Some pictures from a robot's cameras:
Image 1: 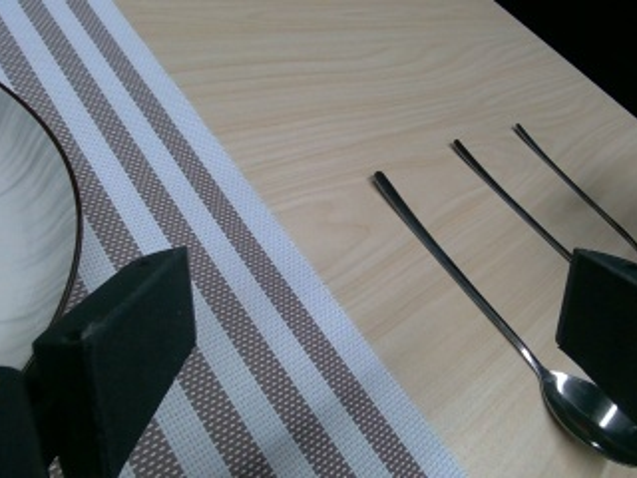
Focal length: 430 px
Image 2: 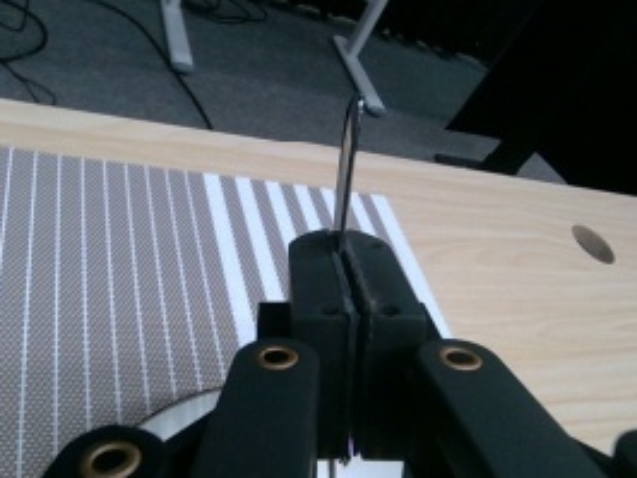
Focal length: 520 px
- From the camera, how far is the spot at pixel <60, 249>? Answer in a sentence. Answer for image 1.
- I'd say 133 mm.
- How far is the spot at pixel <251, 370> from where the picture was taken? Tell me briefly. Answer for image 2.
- About 67 mm.
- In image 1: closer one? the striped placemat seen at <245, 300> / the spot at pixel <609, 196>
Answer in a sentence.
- The striped placemat seen at <245, 300> is closer.
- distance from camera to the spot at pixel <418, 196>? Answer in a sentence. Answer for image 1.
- I'd say 253 mm.
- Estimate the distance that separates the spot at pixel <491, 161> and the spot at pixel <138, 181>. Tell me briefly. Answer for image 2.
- Roughly 1676 mm in a straight line.
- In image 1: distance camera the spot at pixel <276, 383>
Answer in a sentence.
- The depth is 158 mm.
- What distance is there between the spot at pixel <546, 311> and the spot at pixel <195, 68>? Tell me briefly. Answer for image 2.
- About 1509 mm.
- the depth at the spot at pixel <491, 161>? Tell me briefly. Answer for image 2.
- Close to 1823 mm.
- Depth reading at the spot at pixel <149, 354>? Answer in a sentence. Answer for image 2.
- I'd say 248 mm.
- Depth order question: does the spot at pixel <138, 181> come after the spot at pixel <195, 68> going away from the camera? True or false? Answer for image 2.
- False.
